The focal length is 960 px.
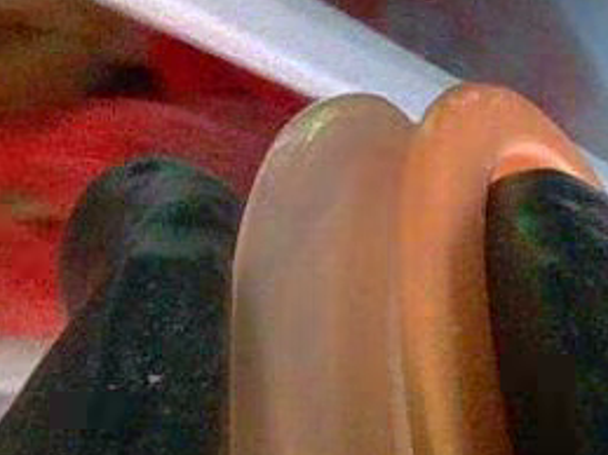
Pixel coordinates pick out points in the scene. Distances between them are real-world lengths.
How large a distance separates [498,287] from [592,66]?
451 millimetres

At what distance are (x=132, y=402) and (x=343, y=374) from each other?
0.019 metres

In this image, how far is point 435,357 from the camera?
0.072 m

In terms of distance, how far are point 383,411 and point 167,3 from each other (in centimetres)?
14.9

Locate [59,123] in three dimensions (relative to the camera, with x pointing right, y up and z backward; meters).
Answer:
(-0.087, 0.037, -0.338)

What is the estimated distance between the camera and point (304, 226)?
0.290 feet

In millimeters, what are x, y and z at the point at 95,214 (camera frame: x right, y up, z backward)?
(-21, 1, -95)

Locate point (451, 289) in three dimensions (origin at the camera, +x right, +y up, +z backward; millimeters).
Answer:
(12, -5, -77)

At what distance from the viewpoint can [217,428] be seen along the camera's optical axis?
0.063 metres

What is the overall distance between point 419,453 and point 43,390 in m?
0.026

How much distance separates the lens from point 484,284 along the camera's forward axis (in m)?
0.080

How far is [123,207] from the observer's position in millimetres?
89

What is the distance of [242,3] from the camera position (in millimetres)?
225

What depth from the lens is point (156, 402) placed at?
0.062 metres

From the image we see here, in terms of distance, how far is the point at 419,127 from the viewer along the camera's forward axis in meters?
0.095

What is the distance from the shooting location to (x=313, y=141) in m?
0.101
